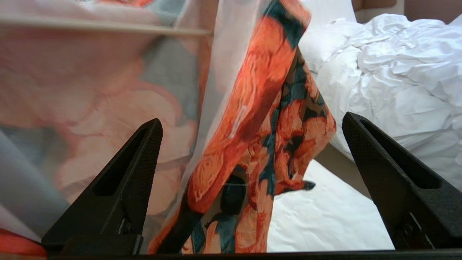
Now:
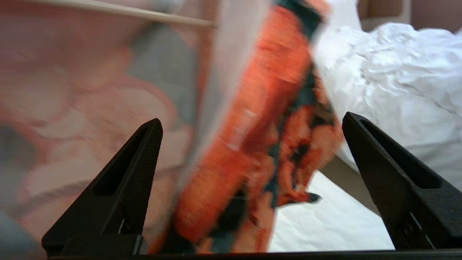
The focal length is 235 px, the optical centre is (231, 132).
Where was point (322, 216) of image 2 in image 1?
[321, 204]
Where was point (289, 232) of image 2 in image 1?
[288, 220]
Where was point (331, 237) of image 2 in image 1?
[329, 224]
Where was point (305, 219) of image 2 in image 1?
[304, 207]
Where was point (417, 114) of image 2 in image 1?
[411, 104]
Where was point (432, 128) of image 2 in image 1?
[425, 117]
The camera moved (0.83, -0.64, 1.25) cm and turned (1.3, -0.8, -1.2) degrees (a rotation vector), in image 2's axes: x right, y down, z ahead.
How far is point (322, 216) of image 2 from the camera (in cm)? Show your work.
Same point in image 1: (321, 204)
Lens distortion: small
Without the rotation = (321, 204) rotated by (-1.3, 0.8, 1.2) degrees = (324, 212)
Parallax in y = 212 − 216 = -4 px, too small to triangulate
Estimated depth ≈ 65.4 cm
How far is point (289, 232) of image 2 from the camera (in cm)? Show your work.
Same point in image 1: (288, 220)
Lens distortion: small
Without the rotation = (288, 220) rotated by (-1.3, 0.8, 1.2) degrees = (290, 228)
Parallax in y = 228 − 232 = -4 px, too small to triangulate
Estimated depth ≈ 62.8 cm
